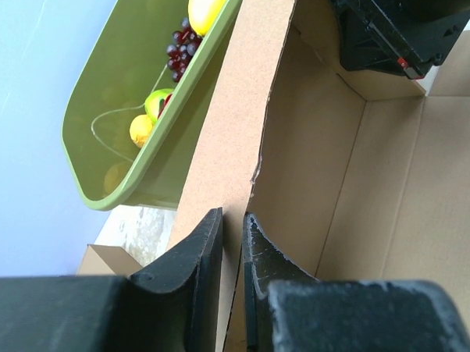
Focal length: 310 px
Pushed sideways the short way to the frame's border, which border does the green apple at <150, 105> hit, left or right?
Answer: Left.
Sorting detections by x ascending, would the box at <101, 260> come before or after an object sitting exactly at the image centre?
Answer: Before.
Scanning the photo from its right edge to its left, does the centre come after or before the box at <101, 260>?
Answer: Before.
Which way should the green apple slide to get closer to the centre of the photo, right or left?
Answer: Right.
